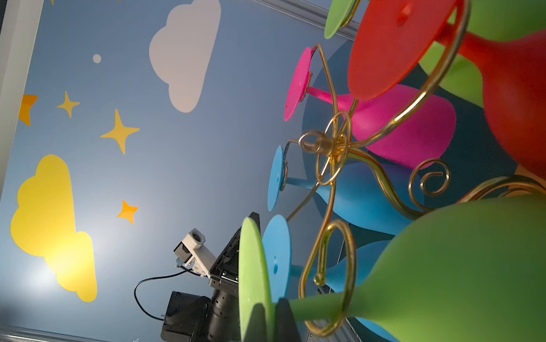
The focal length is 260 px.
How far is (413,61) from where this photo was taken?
0.304 feet

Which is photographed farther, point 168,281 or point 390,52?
point 168,281

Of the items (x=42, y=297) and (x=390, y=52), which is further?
(x=42, y=297)

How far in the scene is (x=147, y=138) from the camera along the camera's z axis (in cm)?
71.2

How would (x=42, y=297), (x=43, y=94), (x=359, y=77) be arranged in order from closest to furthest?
1. (x=359, y=77)
2. (x=43, y=94)
3. (x=42, y=297)

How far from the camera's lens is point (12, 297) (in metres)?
0.70

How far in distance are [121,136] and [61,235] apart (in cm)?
30.2

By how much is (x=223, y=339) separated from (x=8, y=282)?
67.8 cm

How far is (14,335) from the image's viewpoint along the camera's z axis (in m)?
0.69

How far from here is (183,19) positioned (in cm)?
69.0

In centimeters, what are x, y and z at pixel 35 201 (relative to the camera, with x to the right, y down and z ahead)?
(-63.6, 7.5, 68.1)

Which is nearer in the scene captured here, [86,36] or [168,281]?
[86,36]

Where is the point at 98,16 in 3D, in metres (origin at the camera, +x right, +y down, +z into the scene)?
(-0.451, -0.372, 0.653)

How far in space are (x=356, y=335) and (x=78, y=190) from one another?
2.602ft

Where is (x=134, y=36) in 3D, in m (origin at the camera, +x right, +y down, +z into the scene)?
(-0.367, -0.334, 0.674)

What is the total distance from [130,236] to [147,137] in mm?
266

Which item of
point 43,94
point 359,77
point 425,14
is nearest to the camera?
point 425,14

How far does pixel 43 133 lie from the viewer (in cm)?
66.4

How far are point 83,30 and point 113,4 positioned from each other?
9.9cm

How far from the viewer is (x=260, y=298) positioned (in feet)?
0.31

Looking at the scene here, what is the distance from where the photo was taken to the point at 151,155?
2.359ft

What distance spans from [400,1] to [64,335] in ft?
3.38

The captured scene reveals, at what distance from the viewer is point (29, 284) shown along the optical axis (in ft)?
2.31
